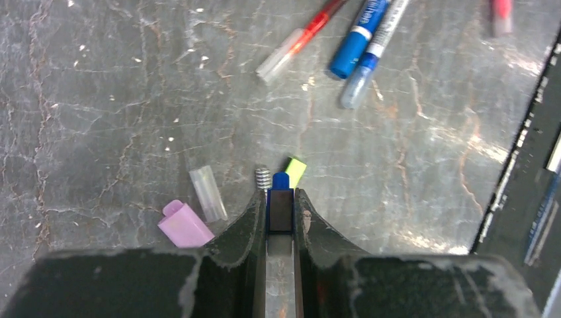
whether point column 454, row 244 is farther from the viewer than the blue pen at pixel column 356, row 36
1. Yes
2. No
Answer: 1
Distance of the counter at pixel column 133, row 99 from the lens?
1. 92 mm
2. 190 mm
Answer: 2
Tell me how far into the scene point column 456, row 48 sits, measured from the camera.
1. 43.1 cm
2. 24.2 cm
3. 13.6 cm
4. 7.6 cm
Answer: 2
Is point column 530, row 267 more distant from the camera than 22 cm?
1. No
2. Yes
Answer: 2
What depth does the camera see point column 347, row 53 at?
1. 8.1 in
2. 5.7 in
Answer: 1
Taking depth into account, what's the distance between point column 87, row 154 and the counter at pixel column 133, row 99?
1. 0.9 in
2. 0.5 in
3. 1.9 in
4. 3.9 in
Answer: 3
